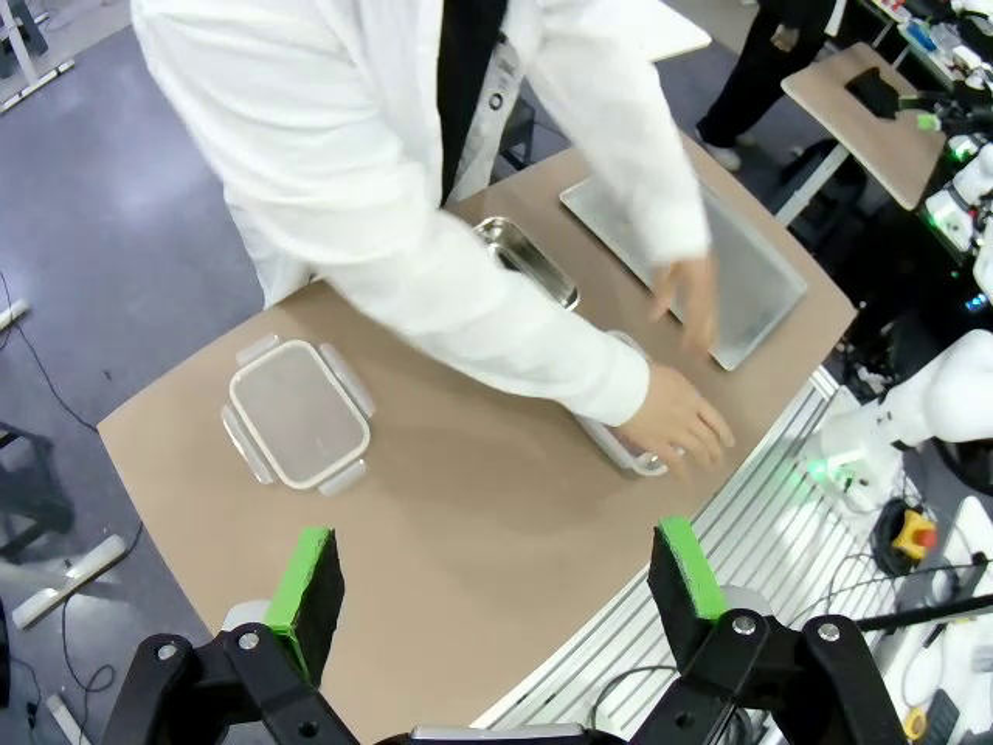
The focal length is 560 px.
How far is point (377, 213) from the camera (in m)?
0.451
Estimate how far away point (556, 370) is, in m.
0.546
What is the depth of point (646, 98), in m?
0.583
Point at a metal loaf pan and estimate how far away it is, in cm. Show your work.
Pixel: (508, 244)
Opposite edges: (484, 220), (573, 306)
Size in the image = √((573 − 484)² + (306 − 220)²) = 124 px
True size ≈ 18.4 cm
Distance = focal length × true size / size in the image = 560 × 18.4 / 124 = 83.1 cm
